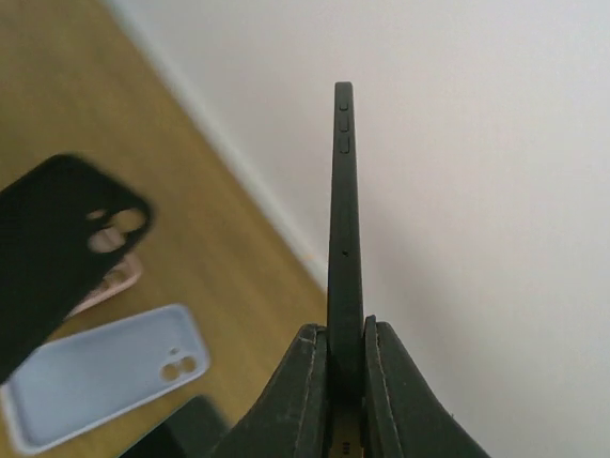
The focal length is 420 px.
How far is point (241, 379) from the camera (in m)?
0.42
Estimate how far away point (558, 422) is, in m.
0.46
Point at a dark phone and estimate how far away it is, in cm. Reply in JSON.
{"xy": [193, 430], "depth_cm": 36.2}
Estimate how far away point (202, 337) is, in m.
0.42
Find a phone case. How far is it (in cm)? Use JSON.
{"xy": [87, 378], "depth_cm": 34.3}
